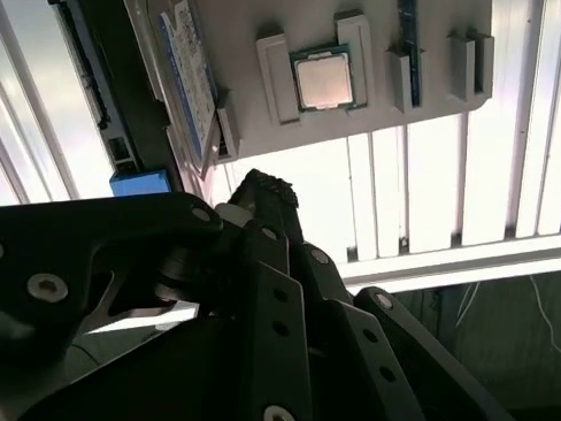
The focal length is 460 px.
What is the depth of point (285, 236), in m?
0.13
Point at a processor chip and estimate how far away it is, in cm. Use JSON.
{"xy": [323, 74], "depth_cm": 27.5}
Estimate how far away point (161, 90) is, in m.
0.15
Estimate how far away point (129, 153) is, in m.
0.16
